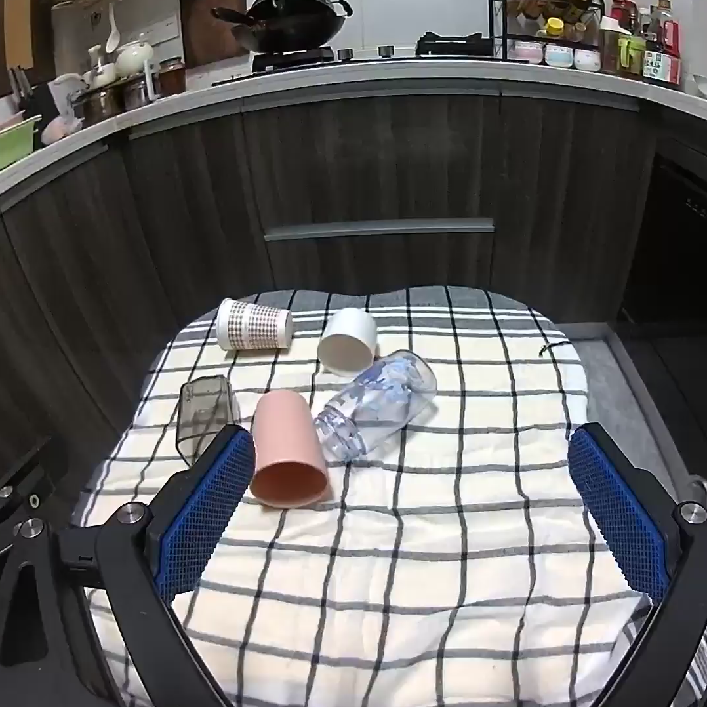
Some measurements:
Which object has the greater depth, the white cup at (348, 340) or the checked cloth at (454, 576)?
white cup
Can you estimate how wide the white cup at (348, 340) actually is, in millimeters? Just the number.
64
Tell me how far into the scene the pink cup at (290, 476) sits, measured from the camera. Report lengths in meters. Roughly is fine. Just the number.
0.36
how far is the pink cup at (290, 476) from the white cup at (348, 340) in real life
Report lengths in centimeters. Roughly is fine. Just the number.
17
